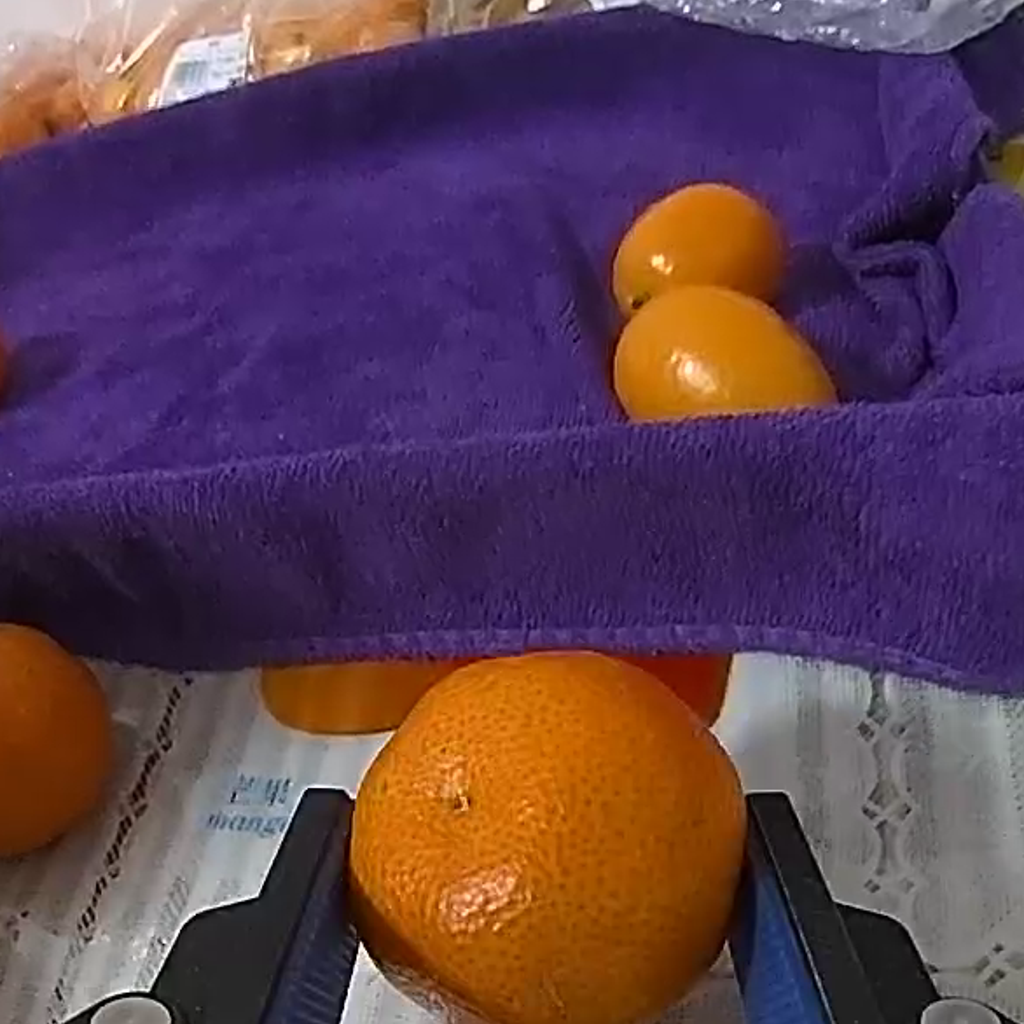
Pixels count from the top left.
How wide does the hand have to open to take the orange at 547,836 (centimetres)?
Somewhere near 4 cm.
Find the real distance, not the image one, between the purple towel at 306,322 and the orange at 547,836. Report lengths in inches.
Roughly 8 in in a straight line.
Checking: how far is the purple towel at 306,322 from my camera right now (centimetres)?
It's roughly 26 cm from the lens.
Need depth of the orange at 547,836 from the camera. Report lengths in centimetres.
Roughly 10 cm from the viewpoint.
